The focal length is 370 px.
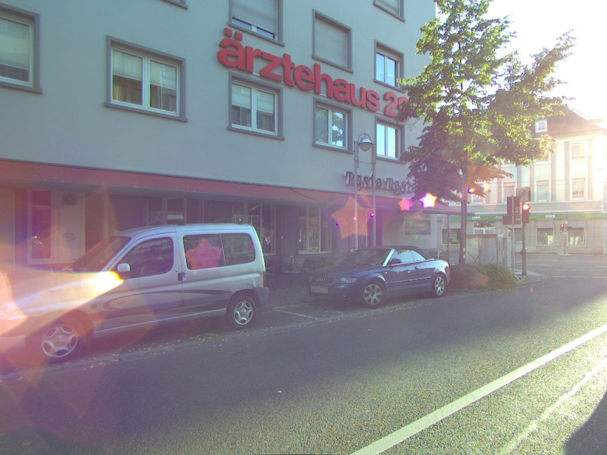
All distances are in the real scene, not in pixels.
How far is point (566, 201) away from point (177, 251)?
41946mm

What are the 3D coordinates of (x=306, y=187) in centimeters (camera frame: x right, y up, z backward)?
(10, 133, -1300)

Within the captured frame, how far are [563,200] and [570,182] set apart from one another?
184 centimetres

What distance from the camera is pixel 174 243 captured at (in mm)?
5677

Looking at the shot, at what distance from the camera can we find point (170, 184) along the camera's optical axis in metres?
8.48

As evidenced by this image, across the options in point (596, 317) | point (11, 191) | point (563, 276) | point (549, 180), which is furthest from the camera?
point (549, 180)

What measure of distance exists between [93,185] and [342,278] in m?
5.35

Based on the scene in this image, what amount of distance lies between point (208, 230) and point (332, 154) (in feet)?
28.4

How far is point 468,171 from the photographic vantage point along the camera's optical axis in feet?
46.6

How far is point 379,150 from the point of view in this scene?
16309 mm

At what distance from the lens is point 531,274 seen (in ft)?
48.2

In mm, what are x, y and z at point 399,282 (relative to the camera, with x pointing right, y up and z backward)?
(2280, -1256, -8933)

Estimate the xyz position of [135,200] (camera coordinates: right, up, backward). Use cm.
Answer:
(-432, 68, -954)

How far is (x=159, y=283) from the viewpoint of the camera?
17.6 ft

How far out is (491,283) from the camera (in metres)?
11.6

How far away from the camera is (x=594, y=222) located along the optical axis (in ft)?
118

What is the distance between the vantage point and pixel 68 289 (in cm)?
468

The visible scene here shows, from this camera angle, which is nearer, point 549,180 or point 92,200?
point 92,200

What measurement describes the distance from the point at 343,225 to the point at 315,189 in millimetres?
2020

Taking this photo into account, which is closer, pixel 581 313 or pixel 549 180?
pixel 581 313

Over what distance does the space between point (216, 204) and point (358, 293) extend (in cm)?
511

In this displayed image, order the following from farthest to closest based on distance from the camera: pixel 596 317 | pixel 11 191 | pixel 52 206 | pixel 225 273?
1. pixel 52 206
2. pixel 11 191
3. pixel 596 317
4. pixel 225 273

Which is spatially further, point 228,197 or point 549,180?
point 549,180
